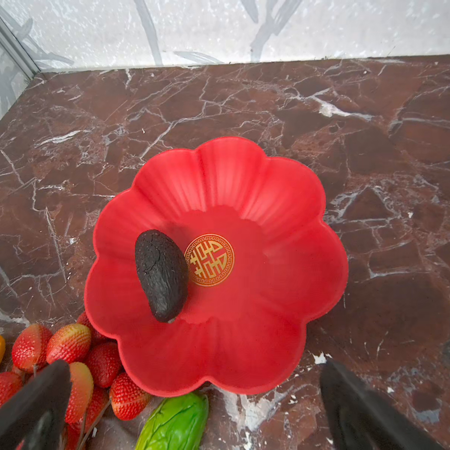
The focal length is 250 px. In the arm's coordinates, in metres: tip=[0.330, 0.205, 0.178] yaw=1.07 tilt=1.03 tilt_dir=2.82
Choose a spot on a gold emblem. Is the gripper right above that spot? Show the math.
Gold emblem: at (210, 260)
Going straight down, the gripper lands at: (234, 378)
Gap right in the image ≈ -0.023 m
Gap up in the image ≈ 0.111 m
Image right, in the arm's axes = (cos(yaw), sin(yaw)) = (cos(1.07), sin(1.07)) = (0.480, 0.877)
Image up, in the arm's axes = (-sin(yaw), cos(yaw)) = (-0.877, 0.480)
Move = gap right * image right + gap up * image up = -0.023 * (0.480, 0.877) + 0.111 * (-0.877, 0.480) = (-0.108, 0.033) m
Goal = tip + move = (0.330, 0.205) + (-0.108, 0.033) = (0.222, 0.238) m
Length of the move = sqrt((-0.108)^2 + 0.033^2) = 0.113 m
Lined up (within 0.02 m)? 0.113 >= 0.02, so no
